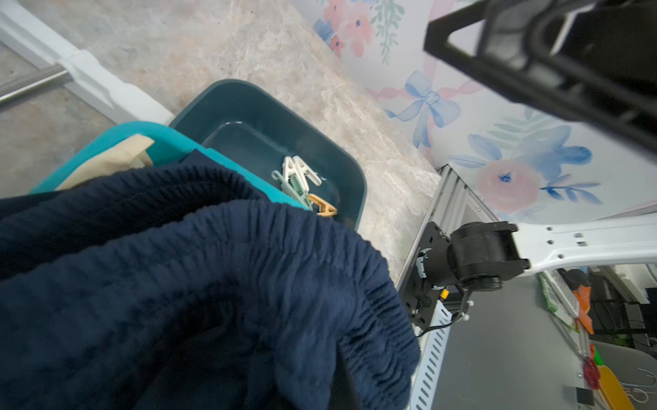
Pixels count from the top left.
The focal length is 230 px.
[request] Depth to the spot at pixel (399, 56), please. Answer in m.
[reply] 0.530 metres
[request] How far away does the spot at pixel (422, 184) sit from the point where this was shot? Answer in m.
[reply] 0.529 metres
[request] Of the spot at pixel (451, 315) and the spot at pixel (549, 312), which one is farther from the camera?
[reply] the spot at pixel (549, 312)
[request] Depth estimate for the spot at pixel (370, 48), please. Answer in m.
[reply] 0.554 metres
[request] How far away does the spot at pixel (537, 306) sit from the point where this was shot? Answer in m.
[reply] 0.565 metres
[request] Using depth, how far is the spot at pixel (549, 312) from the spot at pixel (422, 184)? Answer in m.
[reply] 0.462 metres
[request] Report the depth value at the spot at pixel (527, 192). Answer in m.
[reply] 0.552 metres
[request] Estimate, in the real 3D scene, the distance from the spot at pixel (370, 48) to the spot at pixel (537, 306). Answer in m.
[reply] 0.723 metres
